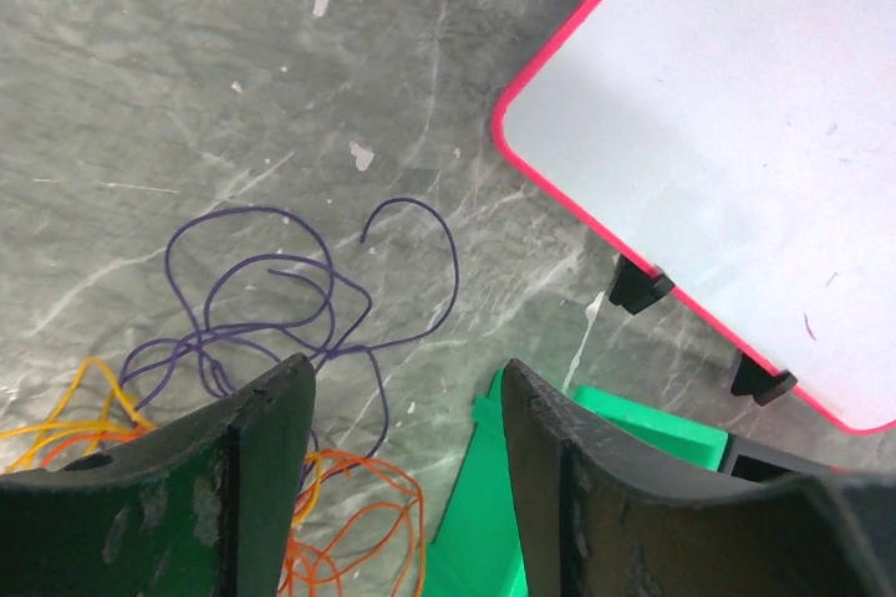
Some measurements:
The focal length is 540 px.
- How far is the green plastic bin at column 474, row 565 from the end of the gripper fingers? Tell me briefly.
- My estimate: 175 mm.
- Euclidean distance, fingertips → the whiteboard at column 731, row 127? Tell me briefly.
- It's 224 mm.
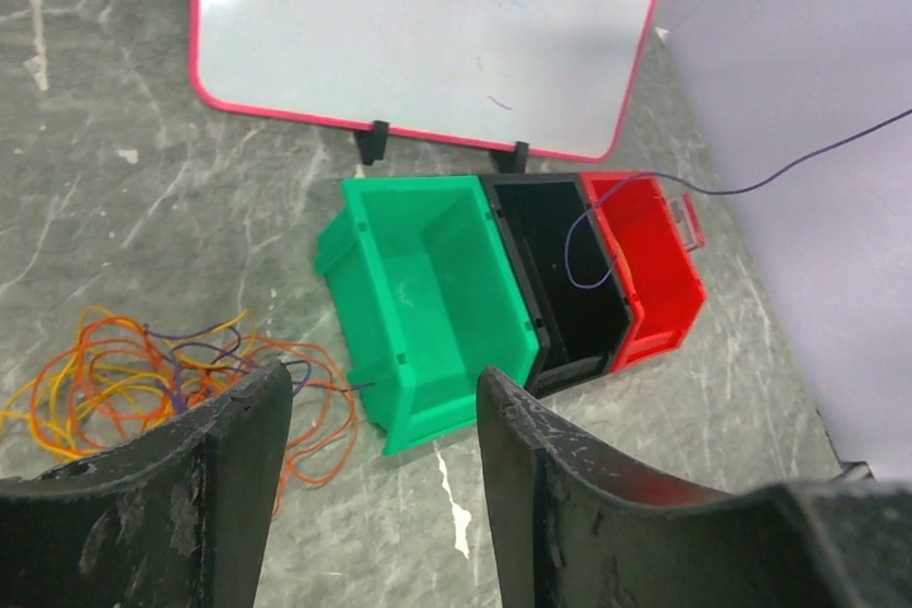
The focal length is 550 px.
- How far is the pink-framed whiteboard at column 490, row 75 from the end of the gripper fingers? Tell me briefly.
- My estimate: 412 mm.
- Euclidean distance, fingertips → the green bin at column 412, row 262? Tell me briefly.
- It's 317 mm.
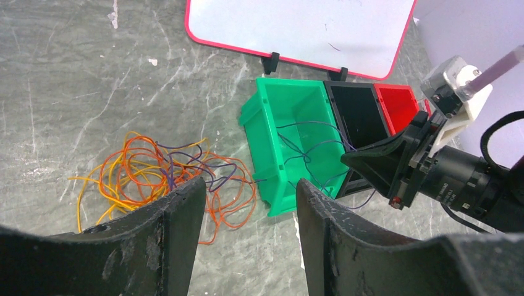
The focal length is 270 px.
- How far is the green bin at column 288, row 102 from the end of the gripper fingers? Tell me briefly.
- My estimate: 301 mm.
